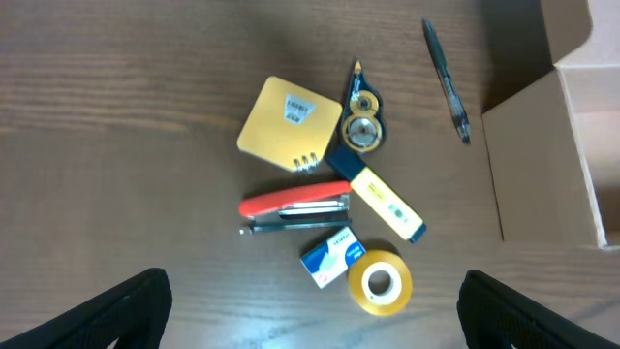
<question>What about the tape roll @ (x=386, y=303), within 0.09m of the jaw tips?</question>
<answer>Nope</answer>
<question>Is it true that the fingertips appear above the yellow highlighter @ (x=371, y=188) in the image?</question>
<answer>Nope.</answer>
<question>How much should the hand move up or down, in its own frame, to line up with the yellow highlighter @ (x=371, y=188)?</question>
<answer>Move the gripper 0.069m down.</answer>
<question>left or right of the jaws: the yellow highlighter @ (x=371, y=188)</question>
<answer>Hmm, right.</answer>
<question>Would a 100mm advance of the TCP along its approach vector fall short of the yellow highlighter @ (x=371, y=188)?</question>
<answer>Yep</answer>
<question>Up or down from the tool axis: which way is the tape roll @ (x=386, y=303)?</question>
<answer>The gripper should go down.</answer>
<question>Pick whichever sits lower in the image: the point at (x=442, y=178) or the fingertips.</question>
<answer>In the image, the fingertips appear lower than the point at (x=442, y=178).</answer>
